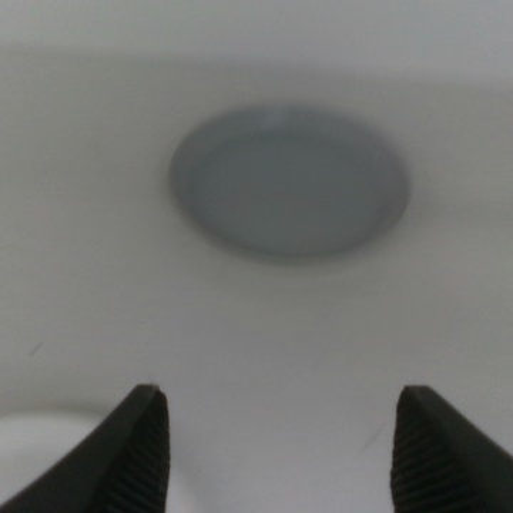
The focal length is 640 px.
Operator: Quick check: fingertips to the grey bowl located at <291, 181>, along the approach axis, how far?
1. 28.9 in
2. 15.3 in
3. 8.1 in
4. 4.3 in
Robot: 2
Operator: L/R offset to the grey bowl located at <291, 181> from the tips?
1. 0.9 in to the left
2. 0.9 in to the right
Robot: 2
